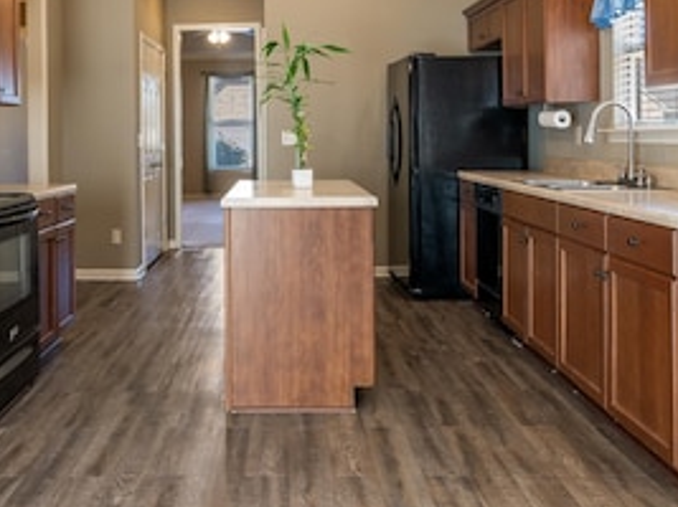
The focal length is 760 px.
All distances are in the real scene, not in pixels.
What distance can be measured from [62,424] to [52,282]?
3.78 feet

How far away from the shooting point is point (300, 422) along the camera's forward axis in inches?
124

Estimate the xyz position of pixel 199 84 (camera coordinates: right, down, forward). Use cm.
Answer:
(-261, -316, 1371)

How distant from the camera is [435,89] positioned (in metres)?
5.18

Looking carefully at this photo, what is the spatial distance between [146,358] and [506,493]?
6.88 feet

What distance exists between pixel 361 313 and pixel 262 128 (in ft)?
11.6

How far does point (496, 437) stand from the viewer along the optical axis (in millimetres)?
3034

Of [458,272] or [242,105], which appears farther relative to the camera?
[242,105]

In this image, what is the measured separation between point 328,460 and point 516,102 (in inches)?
117

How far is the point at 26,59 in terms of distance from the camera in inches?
211

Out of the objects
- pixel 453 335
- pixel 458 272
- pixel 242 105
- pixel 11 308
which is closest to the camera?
pixel 11 308

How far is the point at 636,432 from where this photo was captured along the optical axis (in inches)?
110

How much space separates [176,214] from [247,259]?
15.5 ft

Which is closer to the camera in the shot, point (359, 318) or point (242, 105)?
point (359, 318)

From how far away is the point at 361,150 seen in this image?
6.14m

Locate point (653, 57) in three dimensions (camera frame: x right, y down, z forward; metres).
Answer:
(1.24, -0.79, 3.05)

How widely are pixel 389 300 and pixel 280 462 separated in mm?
2745

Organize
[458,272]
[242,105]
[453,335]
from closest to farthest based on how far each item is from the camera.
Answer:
[453,335] → [458,272] → [242,105]

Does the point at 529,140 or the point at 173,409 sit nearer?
the point at 173,409

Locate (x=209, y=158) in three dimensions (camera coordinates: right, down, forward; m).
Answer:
(-2.50, -1.85, 14.25)

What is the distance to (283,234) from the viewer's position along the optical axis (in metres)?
3.16

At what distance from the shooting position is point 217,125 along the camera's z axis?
14171 millimetres

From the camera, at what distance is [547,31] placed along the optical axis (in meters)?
4.31
